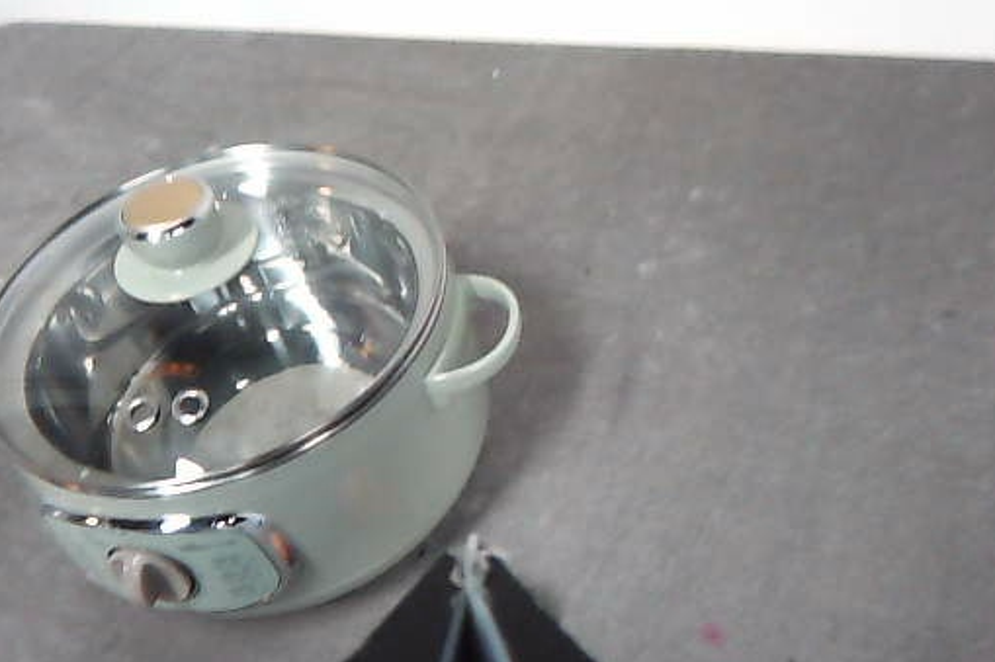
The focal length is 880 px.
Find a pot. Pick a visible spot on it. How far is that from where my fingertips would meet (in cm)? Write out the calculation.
Where the fingertips would meet: at (476, 571), depth ≈ 13.4 cm
Pot: at (366, 493), depth ≈ 40.7 cm
Forward = object depth - fingertip depth = 40.7 - 13.4 = 27.3 cm
Right of the fingertips ≈ -5.1 cm
Down from the fingertips ≈ 1.7 cm
Straight-line distance = √(forward² + right² + down²) = √(27.3² + (-5.1)² + 1.7²) = 27.8 cm
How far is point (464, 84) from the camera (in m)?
0.775
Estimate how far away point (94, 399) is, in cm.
46.6
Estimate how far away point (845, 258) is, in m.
0.572
